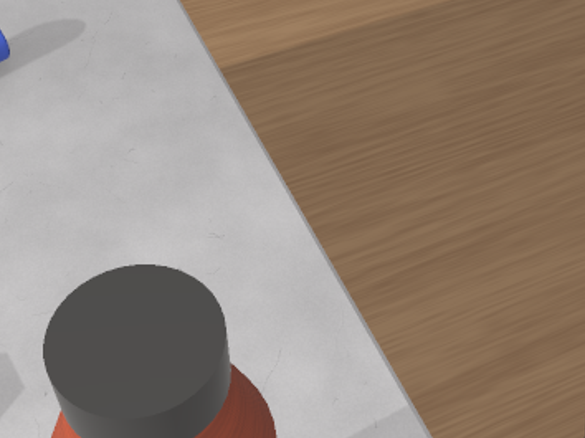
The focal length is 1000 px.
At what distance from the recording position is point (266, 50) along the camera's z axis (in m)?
1.501

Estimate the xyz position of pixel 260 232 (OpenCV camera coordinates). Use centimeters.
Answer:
(-1.1, 0.5, 35.2)

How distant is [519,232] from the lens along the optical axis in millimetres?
1277

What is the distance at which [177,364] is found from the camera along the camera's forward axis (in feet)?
0.541

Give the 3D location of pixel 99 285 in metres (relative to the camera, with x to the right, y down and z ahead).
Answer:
(-0.033, 0.011, 0.175)

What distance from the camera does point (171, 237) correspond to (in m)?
0.351

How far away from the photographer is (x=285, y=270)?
34.1cm

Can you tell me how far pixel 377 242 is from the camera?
127.0 cm

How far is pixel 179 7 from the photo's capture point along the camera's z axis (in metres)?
0.429

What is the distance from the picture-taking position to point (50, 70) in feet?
1.329

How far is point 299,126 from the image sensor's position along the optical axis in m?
1.400
